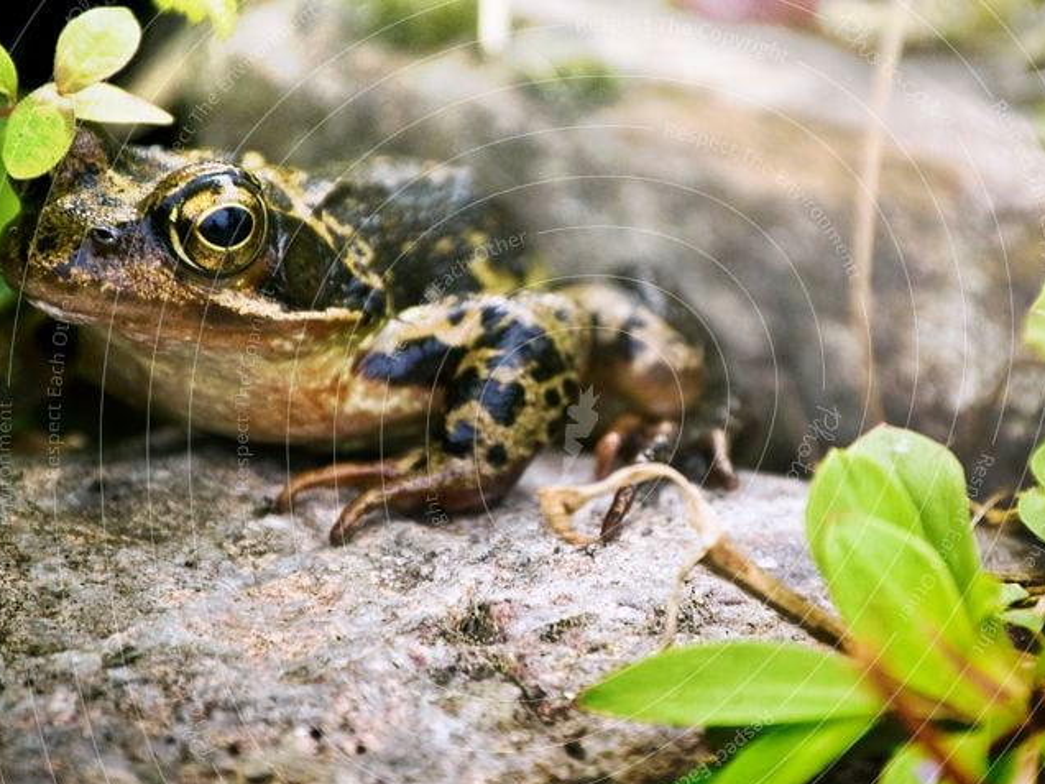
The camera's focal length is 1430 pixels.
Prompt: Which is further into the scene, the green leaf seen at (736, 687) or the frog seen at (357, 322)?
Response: frog

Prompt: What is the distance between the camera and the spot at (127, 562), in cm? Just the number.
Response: 10.5

